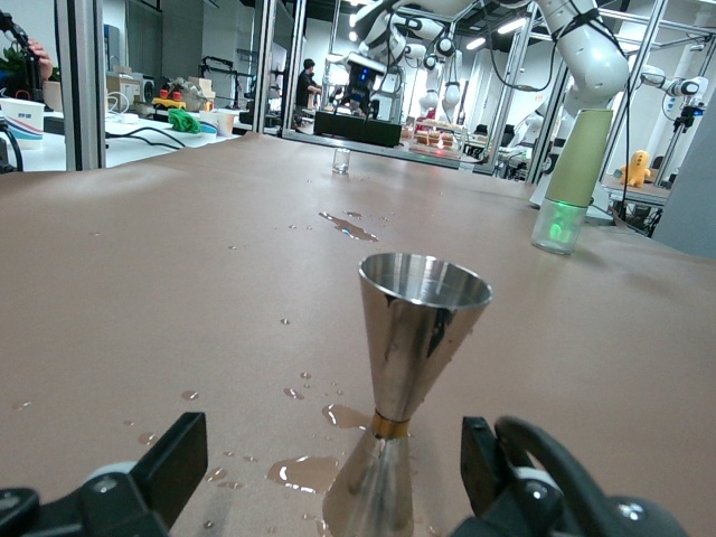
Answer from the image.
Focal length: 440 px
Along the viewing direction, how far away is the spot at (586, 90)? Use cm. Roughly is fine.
about 103 cm
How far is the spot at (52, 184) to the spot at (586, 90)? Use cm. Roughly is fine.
about 111 cm
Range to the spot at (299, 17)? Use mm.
about 2140 mm
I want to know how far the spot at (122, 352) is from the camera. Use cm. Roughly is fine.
about 28 cm
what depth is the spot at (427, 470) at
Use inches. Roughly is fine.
about 9 in
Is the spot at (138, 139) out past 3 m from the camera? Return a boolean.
false
